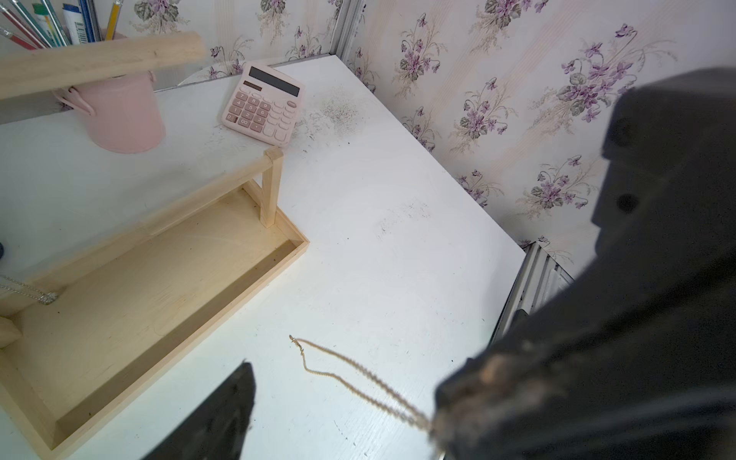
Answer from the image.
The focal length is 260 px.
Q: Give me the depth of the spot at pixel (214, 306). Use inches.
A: Depth: 13.1 in.
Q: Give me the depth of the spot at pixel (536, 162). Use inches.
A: Estimated at 23.4 in.
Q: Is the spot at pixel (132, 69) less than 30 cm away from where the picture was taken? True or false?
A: true
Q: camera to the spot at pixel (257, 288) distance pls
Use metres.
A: Roughly 0.337 m from the viewpoint.
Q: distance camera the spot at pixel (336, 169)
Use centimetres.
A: Close to 52.2 cm.
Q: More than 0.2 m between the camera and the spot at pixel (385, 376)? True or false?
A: true
